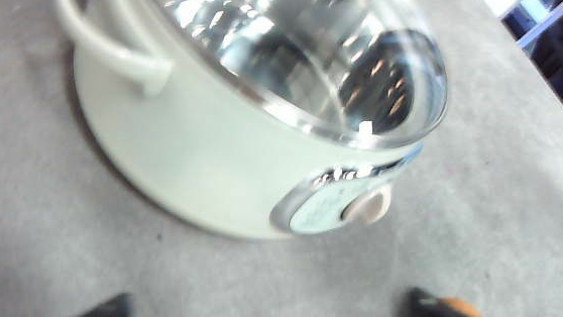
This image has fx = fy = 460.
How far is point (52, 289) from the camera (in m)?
0.270
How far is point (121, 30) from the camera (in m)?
0.235
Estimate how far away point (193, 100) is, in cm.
23.5
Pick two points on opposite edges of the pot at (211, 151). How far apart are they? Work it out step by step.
Actual span ≈ 24.4 cm
Edge pixels: (80, 104), (446, 104)
Apparent span = 446 - 80 = 366 px
